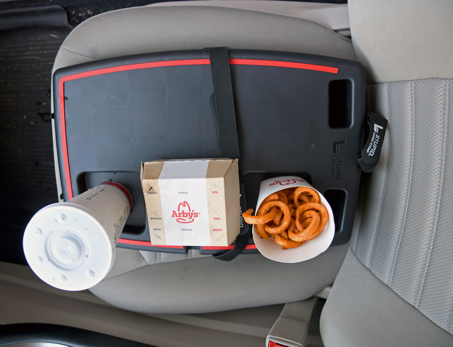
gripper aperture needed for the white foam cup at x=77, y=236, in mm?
roughly 99 mm
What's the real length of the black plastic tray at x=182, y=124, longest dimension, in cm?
roughly 43.2 cm
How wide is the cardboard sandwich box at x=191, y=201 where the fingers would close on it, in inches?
roughly 4.7 in
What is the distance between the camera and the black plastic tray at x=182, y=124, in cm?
roughly 47.9 cm
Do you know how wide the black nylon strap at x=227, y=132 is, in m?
roughly 0.025 m
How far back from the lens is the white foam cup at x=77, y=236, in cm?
roughly 37.6 cm
